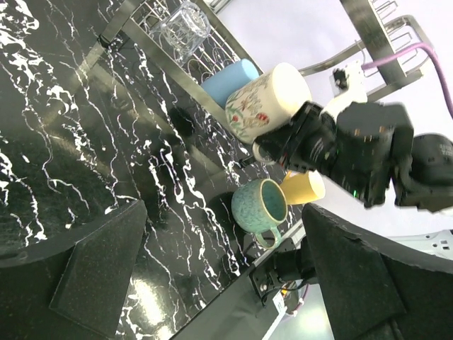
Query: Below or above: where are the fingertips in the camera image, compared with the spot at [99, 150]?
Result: below
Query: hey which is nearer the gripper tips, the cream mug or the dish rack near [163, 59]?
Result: cream mug
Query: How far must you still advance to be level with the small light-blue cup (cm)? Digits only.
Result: 38.4
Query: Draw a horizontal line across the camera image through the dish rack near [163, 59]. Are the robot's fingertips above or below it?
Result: below
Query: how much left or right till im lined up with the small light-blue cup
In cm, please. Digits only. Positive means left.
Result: -0.5
